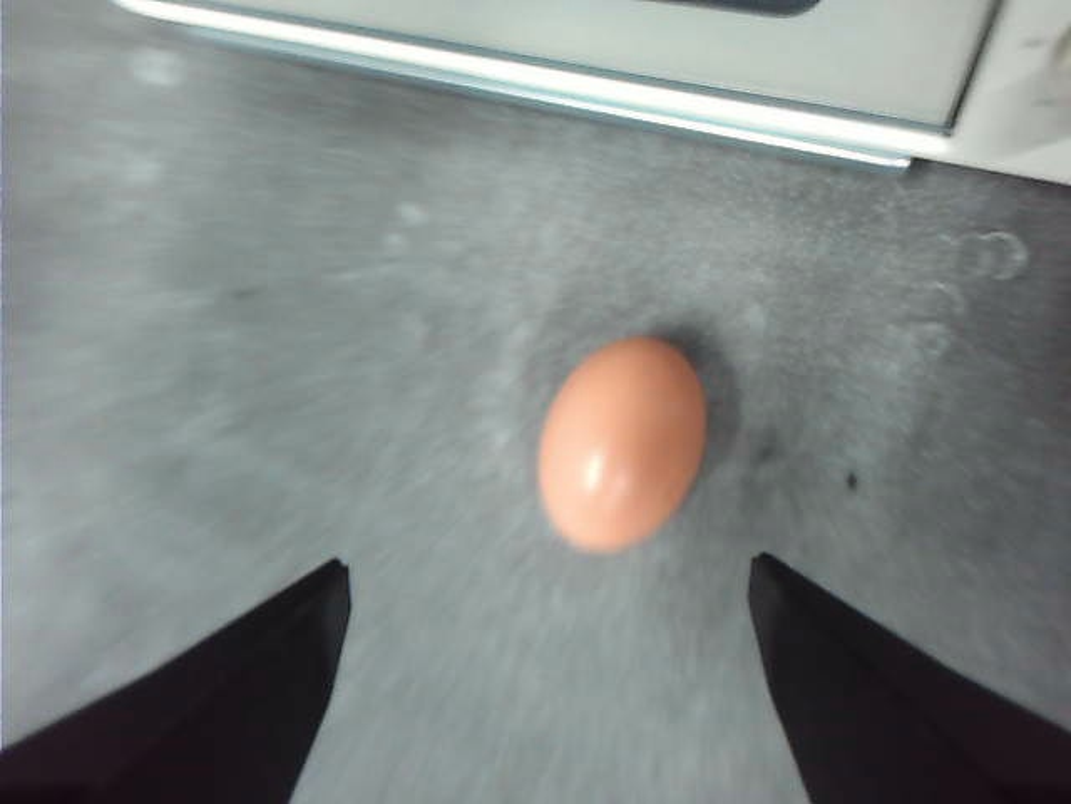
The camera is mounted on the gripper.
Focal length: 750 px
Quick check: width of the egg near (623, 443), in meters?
Best guess: 0.045 m.
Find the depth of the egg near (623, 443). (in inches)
Looks like 7.6 in.
